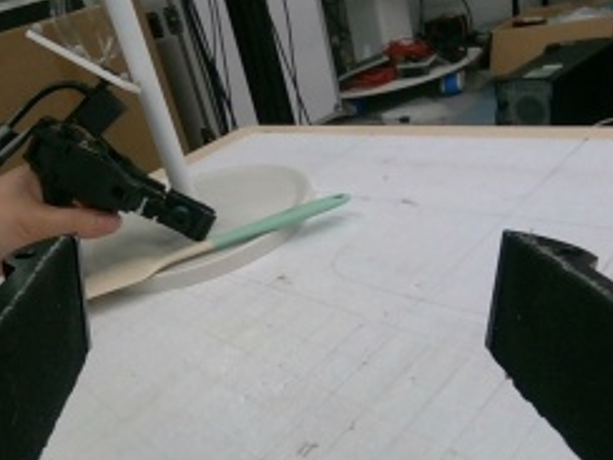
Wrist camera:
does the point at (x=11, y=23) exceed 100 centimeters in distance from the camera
yes
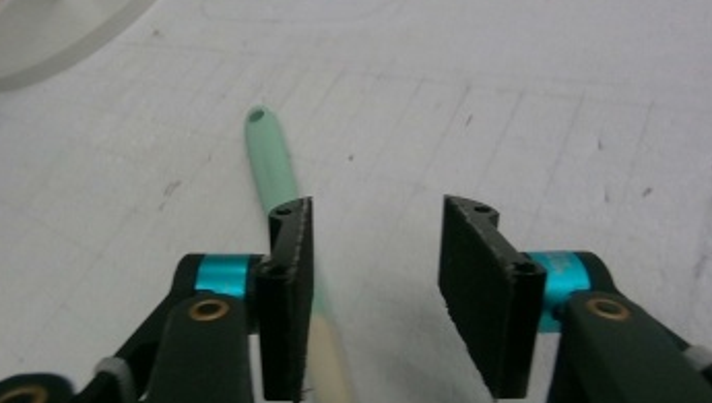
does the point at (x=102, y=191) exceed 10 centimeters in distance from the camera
yes
